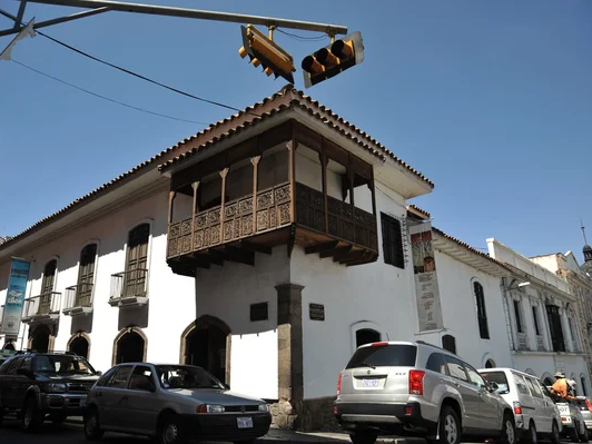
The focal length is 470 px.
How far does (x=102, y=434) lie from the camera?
888cm

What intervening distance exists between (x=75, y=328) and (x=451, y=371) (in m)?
15.3

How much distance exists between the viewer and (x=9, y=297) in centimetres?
2076

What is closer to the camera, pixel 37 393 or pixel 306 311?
pixel 37 393

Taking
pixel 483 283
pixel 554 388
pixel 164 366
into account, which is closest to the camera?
pixel 164 366

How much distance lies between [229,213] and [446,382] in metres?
6.59

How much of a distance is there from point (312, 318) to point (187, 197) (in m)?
6.01

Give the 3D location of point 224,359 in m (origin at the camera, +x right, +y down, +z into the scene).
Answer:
(-1.99, 3.81, 13.04)

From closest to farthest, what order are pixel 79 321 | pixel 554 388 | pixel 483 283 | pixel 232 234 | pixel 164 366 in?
pixel 164 366 < pixel 232 234 < pixel 554 388 < pixel 79 321 < pixel 483 283

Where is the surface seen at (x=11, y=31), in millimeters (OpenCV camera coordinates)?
(-3781, -2531, 6213)

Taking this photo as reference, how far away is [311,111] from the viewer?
11462 millimetres

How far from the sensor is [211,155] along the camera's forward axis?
43.8 feet

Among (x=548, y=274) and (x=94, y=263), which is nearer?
(x=94, y=263)

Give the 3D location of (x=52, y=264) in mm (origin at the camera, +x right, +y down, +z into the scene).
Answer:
(-11143, 1933, 21447)

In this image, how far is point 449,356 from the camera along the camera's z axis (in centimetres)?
845

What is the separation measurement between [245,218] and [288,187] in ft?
4.76

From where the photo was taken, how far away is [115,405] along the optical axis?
8440mm

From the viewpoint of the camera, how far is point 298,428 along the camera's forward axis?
418 inches

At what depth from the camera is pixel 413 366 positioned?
7.44 metres

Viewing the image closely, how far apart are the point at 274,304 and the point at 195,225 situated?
3.14m

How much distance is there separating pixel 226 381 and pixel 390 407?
6.29m

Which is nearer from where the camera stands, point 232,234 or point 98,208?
point 232,234

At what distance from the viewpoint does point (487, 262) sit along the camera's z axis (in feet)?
70.8
